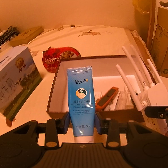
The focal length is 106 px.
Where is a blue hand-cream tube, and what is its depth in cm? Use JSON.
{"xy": [80, 97], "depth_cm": 15.9}
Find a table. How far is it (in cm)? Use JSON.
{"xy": [100, 40], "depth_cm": 75.0}
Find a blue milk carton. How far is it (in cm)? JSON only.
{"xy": [10, 82], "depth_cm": 34.6}
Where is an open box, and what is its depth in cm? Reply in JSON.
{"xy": [57, 86], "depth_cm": 37.1}
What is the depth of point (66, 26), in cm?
104.8
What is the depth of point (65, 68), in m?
0.453
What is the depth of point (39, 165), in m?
0.040
